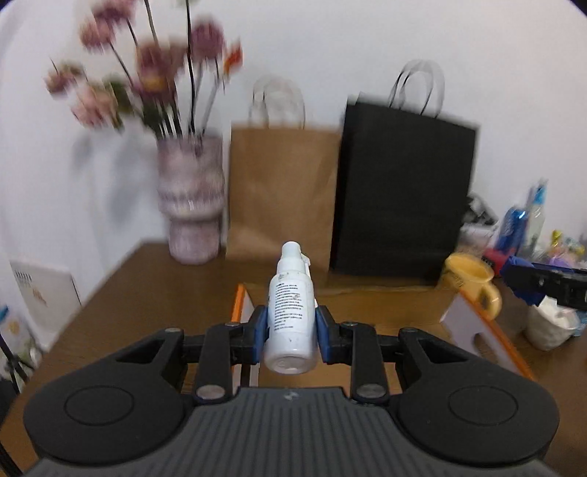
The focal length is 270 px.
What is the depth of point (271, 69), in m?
0.461
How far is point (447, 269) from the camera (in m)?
0.433
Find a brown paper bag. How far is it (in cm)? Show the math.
Position in the image: (283, 191)
Edge pixels: (229, 170), (335, 179)
Apparent size = √((335 − 229)² + (179 − 170)²) = 106 px
True size ≈ 20.7 cm
Depth = focal length × true size ÷ apparent size = 270 × 20.7 ÷ 106 = 52.7 cm
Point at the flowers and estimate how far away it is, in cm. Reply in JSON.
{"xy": [147, 73], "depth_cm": 27.9}
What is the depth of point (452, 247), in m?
0.499
